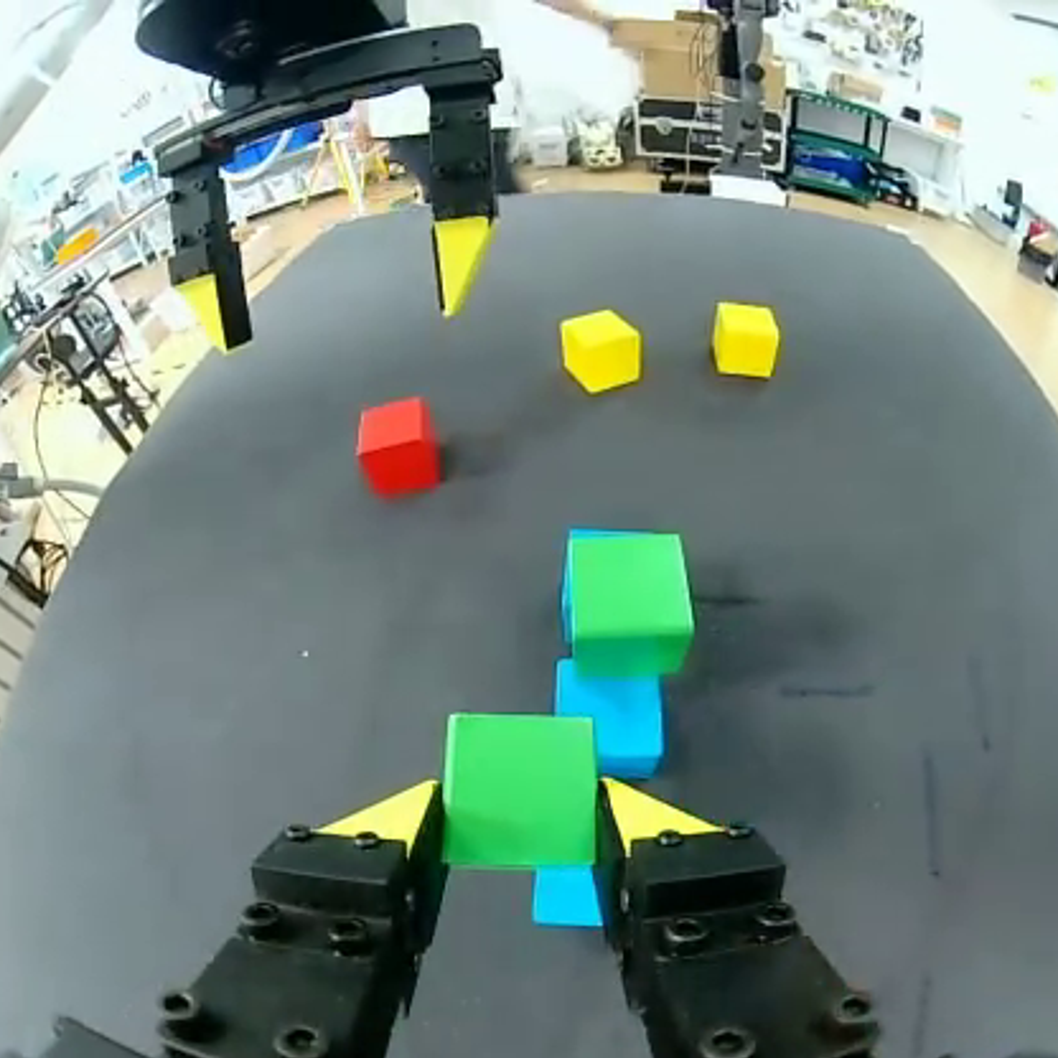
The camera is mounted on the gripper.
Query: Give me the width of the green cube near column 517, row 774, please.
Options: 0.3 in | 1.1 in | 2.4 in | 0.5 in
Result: 1.1 in
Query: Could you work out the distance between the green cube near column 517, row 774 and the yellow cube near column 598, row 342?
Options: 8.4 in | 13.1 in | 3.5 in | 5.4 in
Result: 8.4 in
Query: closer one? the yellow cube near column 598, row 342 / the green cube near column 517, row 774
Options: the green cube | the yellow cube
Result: the green cube
